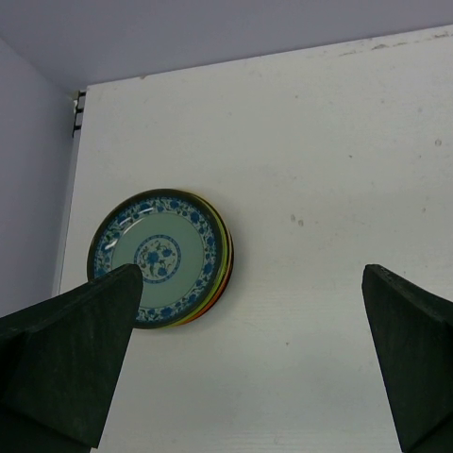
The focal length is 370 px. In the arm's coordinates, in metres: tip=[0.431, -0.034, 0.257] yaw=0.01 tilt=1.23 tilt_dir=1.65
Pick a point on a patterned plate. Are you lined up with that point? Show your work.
Patterned plate: pixel (162, 230)
Spot straight below the gripper: (307, 326)
Error right in the image ~ -0.150 m
Error up in the image ~ 0.101 m
Image right, in the arm's axes = (cos(yaw), sin(yaw)) = (cos(0.01), sin(0.01)) = (1.000, 0.010)
Image up, in the arm's axes = (-sin(yaw), cos(yaw)) = (-0.010, 1.000)
Move = error right * image right + error up * image up = -0.150 * (1.000, 0.010) + 0.101 * (-0.010, 1.000) = (-0.151, 0.100) m
Goal = tip + move = (0.431, -0.034) + (-0.151, 0.100) = (0.280, 0.066) m
Distance to move = sqrt((-0.151)**2 + 0.100**2) = 0.181 m
Lined up (within 0.02 m)? 0.181 >= 0.02, so no
